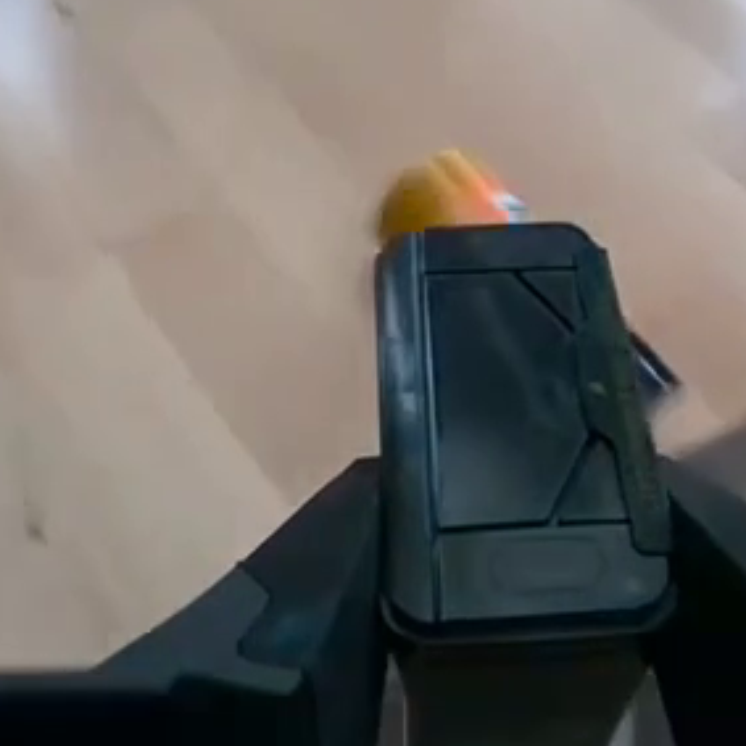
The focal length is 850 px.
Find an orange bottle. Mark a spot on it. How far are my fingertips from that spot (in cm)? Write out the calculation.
Where the fingertips would meet: pixel (529, 485), depth ≈ 10.9 cm
Orange bottle: pixel (446, 196), depth ≈ 28.5 cm
Forward = object depth - fingertip depth = 28.5 - 10.9 = 17.6 cm
Right of the fingertips ≈ -1.0 cm
Down from the fingertips ≈ -6.7 cm
Distance = √(forward² + right² + down²) = √(17.6² + (-1.0)² + (-6.7)²) = 18.9 cm
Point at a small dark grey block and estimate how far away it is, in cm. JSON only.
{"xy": [502, 401], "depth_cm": 9.4}
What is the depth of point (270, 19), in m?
0.382
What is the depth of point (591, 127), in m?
0.376
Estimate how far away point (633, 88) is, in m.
0.392
